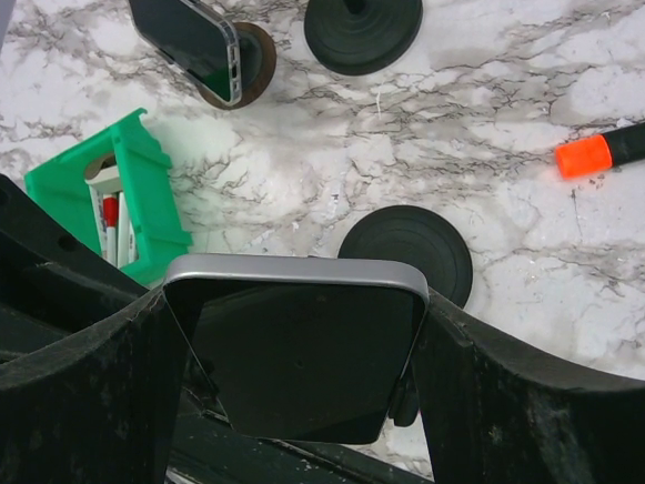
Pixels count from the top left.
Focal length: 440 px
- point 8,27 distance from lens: 0.573 m
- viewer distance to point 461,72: 0.378 m
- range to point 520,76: 0.363 m
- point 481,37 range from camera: 0.376 m
